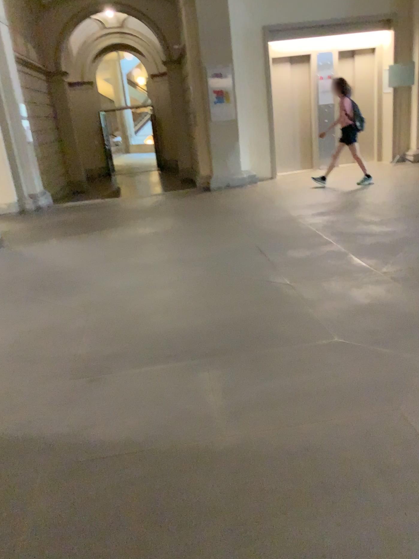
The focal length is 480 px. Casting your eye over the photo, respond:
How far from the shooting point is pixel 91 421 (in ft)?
7.67

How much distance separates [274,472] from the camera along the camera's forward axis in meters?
1.89

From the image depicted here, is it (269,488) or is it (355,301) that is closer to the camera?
(269,488)

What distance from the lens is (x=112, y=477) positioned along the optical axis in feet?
6.43

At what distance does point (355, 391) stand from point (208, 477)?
2.84 feet

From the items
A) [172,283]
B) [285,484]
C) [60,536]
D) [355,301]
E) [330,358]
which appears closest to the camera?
[60,536]

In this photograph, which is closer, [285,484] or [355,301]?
[285,484]

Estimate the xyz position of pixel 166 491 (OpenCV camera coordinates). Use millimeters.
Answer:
(-168, 819, 1858)

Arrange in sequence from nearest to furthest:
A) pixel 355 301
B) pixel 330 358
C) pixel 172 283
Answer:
pixel 330 358, pixel 355 301, pixel 172 283

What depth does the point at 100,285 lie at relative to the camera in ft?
14.0

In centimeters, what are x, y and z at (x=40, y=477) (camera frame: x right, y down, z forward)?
(-71, 83, 201)

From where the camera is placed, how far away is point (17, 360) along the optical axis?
3.04 meters

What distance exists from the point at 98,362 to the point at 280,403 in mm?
1183

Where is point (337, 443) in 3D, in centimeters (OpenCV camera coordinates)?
(53, 69, 200)

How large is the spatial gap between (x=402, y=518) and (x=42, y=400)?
1.81 m

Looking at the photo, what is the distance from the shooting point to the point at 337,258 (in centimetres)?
427

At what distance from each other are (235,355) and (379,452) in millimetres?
1079

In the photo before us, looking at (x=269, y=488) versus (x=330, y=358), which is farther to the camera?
(x=330, y=358)

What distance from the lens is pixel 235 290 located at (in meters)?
3.82

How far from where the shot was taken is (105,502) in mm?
1837

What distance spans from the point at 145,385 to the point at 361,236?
3.10 meters

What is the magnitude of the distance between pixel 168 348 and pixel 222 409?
2.54 feet

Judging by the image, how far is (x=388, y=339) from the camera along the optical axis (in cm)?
279
